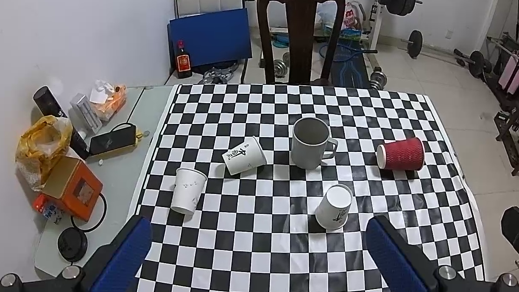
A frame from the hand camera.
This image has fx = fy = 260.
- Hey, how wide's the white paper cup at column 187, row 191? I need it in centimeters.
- 5.9 centimeters
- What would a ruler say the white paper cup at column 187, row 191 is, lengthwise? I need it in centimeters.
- 9.9 centimeters
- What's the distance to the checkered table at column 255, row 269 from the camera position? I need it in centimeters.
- 46.8 centimeters
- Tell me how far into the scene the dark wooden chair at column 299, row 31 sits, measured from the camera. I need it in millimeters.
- 1148 millimeters
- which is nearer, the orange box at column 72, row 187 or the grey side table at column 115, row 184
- the orange box
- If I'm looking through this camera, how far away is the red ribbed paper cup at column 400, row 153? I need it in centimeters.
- 55.5 centimeters
